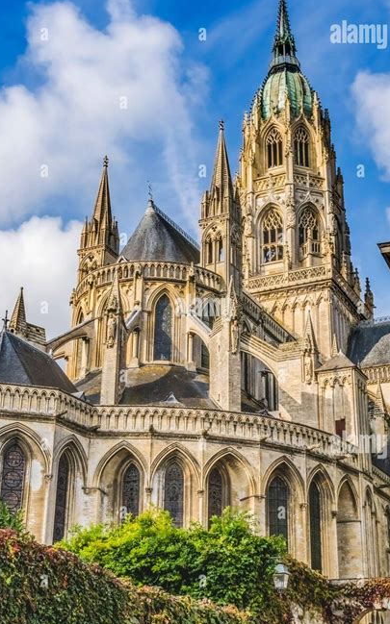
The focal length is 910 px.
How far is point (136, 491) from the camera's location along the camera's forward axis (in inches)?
1245

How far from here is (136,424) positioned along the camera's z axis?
105 feet

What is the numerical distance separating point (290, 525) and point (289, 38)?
154ft

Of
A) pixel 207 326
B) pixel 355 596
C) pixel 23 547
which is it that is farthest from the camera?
pixel 207 326

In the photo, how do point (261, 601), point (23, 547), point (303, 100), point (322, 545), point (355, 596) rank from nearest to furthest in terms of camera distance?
point (23, 547) < point (261, 601) < point (355, 596) < point (322, 545) < point (303, 100)

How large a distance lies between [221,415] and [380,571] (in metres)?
11.8

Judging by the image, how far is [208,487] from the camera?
32.0 m

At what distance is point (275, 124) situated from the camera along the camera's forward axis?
2477 inches

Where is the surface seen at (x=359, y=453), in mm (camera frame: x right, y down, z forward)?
(6846, 5884, 37534)

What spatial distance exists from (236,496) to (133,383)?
752 centimetres

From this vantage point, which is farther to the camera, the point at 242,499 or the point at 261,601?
the point at 242,499

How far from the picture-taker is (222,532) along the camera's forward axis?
989 inches

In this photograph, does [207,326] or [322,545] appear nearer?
[322,545]

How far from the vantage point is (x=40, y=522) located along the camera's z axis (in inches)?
1135

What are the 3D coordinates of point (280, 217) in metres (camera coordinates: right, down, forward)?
(5.68, -6.25, 60.20)

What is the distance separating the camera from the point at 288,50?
226 feet

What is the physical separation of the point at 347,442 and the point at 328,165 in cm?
2989

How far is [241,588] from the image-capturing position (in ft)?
77.7

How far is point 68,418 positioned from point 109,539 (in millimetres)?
6391

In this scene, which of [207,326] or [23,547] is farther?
[207,326]

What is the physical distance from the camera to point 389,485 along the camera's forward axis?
4215cm

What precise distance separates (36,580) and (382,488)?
27951 mm

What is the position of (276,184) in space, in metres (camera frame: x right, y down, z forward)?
(5.49, -8.59, 61.04)
